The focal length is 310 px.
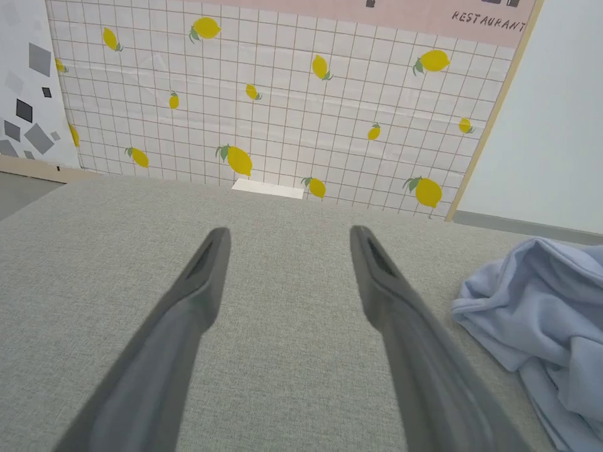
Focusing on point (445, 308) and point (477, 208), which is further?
point (477, 208)

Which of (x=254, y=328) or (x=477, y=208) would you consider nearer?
(x=254, y=328)

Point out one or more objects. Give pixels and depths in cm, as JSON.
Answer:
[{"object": "garment", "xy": [587, 326], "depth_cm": 20.8}]

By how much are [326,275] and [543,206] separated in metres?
1.157

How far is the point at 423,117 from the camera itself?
81.6 cm

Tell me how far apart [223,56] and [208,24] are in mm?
81

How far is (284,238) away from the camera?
345 mm

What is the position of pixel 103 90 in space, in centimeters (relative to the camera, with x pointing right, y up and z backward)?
(-57.7, 39.8, -83.1)

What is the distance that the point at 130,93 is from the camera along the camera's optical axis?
0.832 meters

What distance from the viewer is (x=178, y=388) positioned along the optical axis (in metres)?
0.064

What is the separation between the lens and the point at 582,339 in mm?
200

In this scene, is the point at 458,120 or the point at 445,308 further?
the point at 458,120

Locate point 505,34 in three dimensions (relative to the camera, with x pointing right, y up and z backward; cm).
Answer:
(47.1, 44.2, -70.6)

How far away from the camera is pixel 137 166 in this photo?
95.7 centimetres

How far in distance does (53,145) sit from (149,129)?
364 millimetres

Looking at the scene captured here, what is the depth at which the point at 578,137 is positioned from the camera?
0.976m

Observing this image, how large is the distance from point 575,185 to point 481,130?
51.9 centimetres

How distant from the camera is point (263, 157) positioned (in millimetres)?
908
